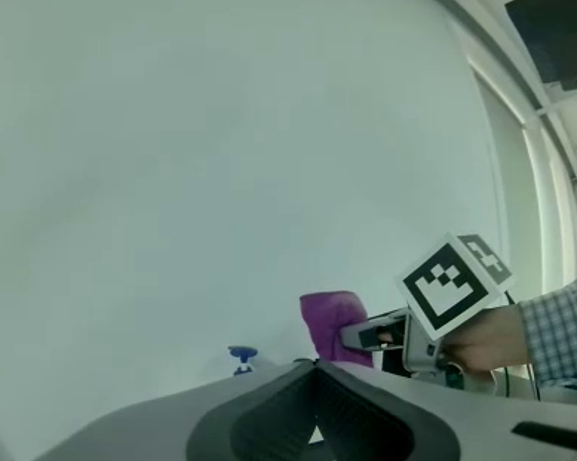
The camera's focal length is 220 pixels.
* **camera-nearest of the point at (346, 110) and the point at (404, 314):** the point at (404, 314)
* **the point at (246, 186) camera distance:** 366 millimetres
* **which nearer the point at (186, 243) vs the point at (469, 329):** the point at (469, 329)
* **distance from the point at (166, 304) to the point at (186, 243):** 95 millimetres
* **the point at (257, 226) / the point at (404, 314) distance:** 254 millimetres
